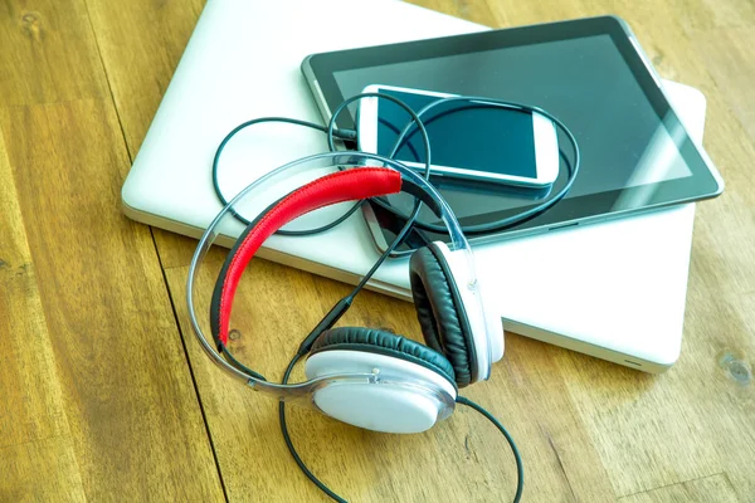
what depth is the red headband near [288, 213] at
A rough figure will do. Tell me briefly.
The z-distance from the camera to the red headband near [288, 213] is 69 cm.
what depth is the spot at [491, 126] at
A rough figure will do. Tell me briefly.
The z-distance from the camera to the spot at [491, 126] is 78 cm.
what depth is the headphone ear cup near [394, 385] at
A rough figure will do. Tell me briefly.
The z-distance from the camera to the headphone ear cup near [394, 385] is 64 cm.
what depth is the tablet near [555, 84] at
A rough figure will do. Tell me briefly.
The z-distance from the camera to the tablet near [555, 84] is 82 cm.
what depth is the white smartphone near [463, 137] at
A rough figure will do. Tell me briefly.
The z-distance from the camera to the white smartphone near [463, 137] is 78 cm.
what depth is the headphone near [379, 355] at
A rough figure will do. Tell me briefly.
The z-distance from the camera to the headphone near [379, 355] is 63 cm.
